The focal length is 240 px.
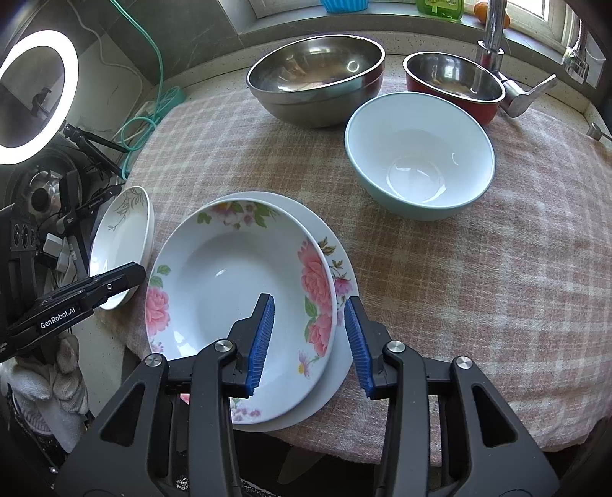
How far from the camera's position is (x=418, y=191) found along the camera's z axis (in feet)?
0.57

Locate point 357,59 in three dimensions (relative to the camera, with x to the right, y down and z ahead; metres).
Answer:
(0.055, -0.199, 0.194)

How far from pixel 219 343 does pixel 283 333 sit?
3.86 inches

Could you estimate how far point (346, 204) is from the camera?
0.20 m

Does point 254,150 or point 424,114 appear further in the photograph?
point 254,150

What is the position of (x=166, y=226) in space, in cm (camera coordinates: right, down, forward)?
(-17.9, -2.0, 26.1)

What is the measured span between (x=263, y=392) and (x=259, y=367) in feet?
0.30

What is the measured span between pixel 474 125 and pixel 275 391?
9.67 inches

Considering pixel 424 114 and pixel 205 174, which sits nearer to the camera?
pixel 424 114

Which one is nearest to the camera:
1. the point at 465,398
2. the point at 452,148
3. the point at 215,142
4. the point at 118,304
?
the point at 465,398

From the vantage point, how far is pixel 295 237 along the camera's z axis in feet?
0.53

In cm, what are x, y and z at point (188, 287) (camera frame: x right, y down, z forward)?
(-11.3, 4.2, 20.1)

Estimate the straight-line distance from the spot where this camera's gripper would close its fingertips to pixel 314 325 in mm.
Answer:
26

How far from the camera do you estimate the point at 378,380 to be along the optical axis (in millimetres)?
65

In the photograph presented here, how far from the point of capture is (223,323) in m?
0.19

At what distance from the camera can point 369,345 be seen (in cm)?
7.9

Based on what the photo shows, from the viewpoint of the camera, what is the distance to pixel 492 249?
0.15m

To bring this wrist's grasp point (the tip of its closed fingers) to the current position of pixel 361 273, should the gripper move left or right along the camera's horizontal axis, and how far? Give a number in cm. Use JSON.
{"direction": "right", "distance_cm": 4.1}

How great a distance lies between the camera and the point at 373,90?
18.2 centimetres

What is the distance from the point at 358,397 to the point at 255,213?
6.54 inches

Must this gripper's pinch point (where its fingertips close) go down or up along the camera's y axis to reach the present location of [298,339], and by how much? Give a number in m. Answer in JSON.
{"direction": "down", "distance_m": 0.031}

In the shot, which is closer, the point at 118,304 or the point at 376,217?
the point at 376,217

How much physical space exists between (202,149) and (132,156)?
30.4 cm

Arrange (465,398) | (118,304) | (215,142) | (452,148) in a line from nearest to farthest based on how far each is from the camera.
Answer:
(465,398), (452,148), (118,304), (215,142)

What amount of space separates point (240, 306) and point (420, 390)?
164 millimetres

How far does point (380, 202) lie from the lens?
0.15m

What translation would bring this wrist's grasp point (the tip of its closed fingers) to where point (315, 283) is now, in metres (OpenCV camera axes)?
(0.004, -0.010, 0.023)
